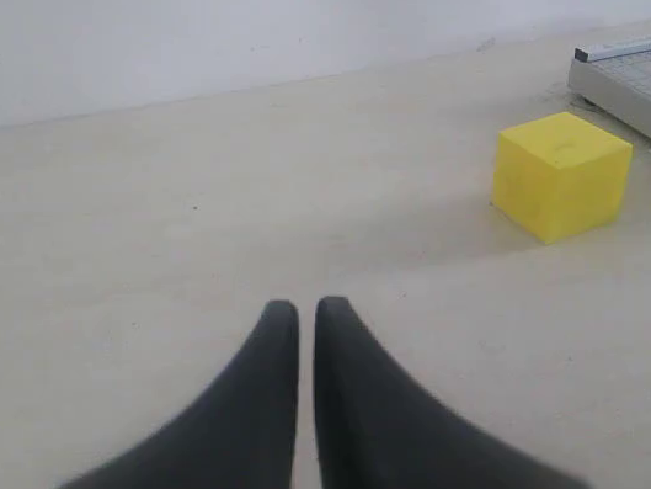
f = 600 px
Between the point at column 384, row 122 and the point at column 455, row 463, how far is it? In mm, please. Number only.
523
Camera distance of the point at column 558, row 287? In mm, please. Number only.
377
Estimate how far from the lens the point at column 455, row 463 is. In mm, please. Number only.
64
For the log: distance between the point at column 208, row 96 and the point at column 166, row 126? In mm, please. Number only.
73
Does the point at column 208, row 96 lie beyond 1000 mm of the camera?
No
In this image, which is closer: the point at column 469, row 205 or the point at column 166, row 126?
point at column 469, row 205
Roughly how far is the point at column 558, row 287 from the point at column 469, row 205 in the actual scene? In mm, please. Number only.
99
